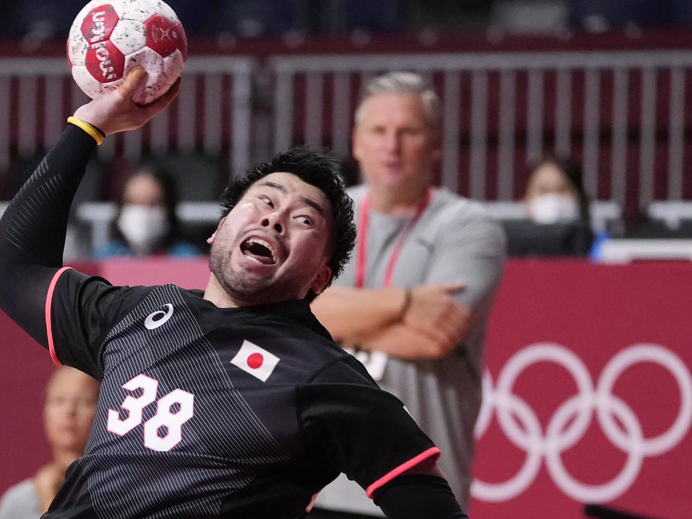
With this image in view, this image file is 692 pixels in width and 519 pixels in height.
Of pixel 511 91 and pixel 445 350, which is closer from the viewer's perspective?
pixel 445 350

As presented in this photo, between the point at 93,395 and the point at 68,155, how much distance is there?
4843 millimetres

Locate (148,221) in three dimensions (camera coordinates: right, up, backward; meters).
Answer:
(-1.07, 0.20, -14.03)

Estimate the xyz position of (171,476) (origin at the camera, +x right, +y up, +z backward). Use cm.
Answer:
(-36, -45, -539)

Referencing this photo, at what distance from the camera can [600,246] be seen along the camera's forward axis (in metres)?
13.1

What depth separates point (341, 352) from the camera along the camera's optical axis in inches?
221

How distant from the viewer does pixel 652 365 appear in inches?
421

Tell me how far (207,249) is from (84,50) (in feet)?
31.4

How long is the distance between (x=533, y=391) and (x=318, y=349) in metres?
5.29

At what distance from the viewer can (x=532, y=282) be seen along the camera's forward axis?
36.2 ft

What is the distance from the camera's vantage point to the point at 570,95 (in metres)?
19.8

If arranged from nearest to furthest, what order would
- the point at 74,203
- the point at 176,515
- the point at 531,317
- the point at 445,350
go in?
1. the point at 176,515
2. the point at 445,350
3. the point at 531,317
4. the point at 74,203

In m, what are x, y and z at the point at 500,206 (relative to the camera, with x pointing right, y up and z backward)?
(1.04, 0.36, -17.50)

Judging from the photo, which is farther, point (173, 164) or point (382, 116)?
point (173, 164)

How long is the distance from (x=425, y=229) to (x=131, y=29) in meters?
2.40

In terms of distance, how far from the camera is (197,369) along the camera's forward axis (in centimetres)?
562

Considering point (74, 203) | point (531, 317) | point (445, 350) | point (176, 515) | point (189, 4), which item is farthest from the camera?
point (189, 4)

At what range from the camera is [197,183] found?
62.6ft

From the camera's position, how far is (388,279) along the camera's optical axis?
8.38 m

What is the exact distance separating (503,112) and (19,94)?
13.6 feet

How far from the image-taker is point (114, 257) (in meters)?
13.4

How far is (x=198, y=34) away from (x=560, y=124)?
4263 millimetres

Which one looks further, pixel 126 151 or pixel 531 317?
pixel 126 151
